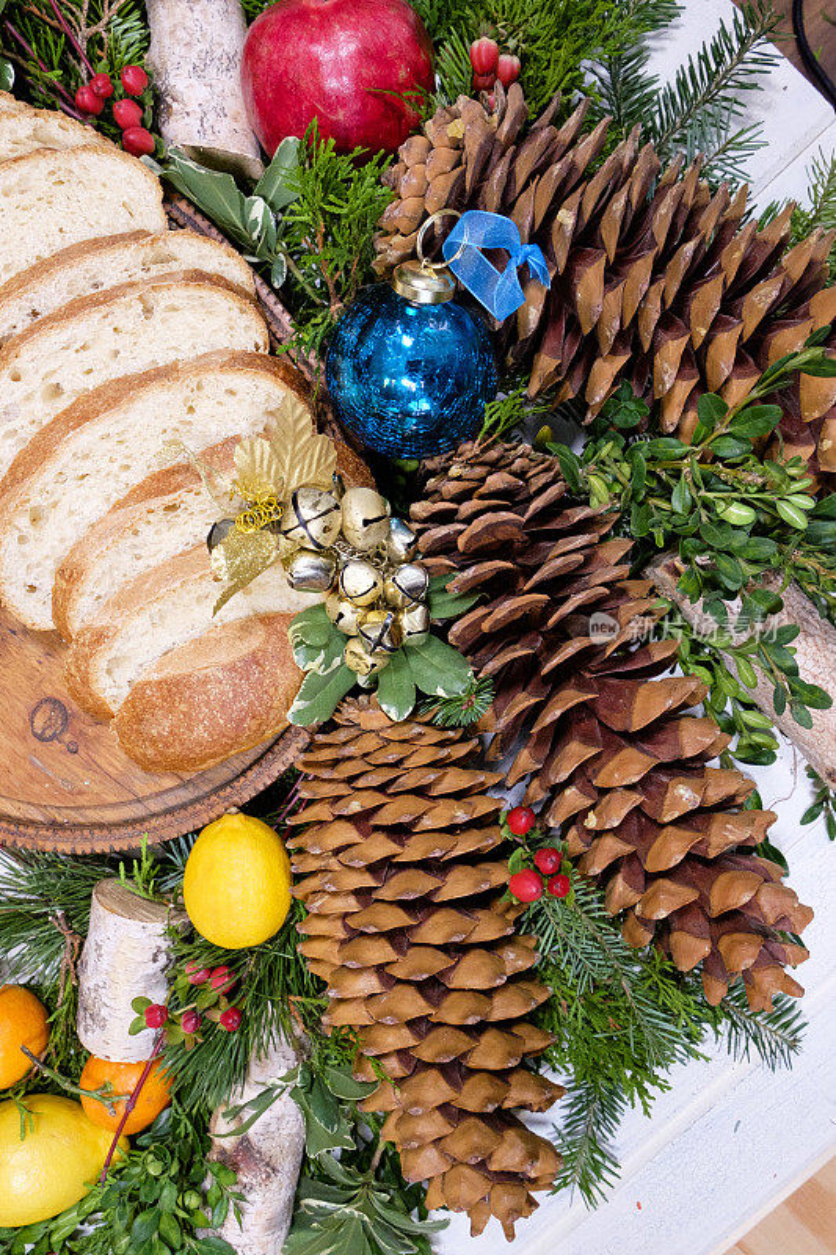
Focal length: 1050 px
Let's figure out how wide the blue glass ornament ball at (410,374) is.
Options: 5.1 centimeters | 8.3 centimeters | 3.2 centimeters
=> 8.3 centimeters
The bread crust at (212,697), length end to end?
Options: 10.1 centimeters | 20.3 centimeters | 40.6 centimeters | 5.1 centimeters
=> 10.1 centimeters
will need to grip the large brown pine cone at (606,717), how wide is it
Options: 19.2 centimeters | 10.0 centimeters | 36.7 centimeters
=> 10.0 centimeters
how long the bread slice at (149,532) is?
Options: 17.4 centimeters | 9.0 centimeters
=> 17.4 centimeters
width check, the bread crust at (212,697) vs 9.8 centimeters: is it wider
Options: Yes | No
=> No
